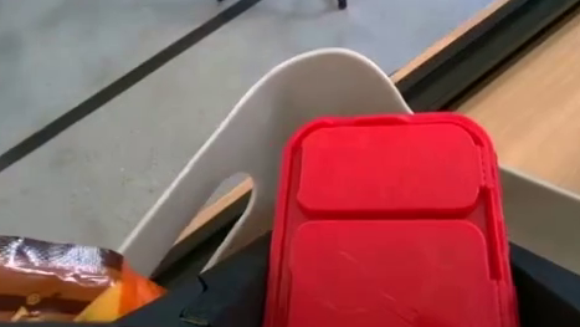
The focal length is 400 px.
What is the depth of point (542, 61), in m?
0.193
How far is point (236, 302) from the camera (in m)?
0.067
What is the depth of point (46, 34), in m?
1.625
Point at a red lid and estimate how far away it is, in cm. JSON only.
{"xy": [390, 308], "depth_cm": 7.1}
